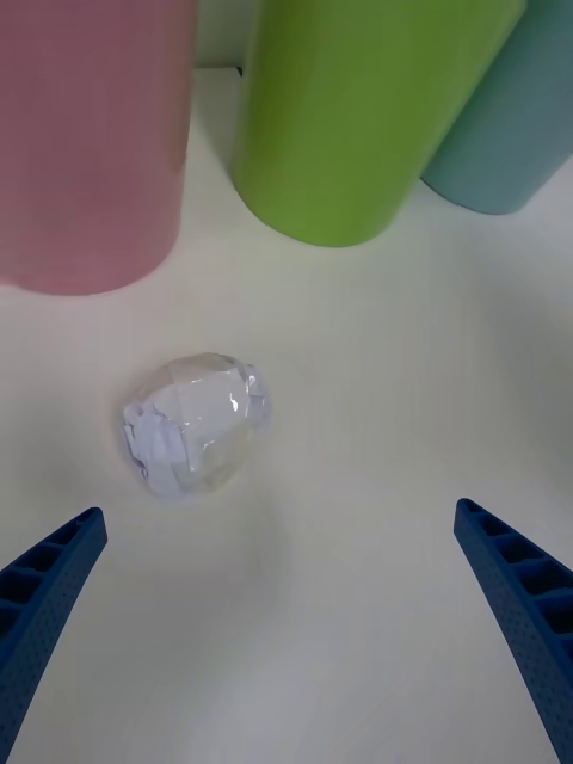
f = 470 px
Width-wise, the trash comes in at 7.8 cm.
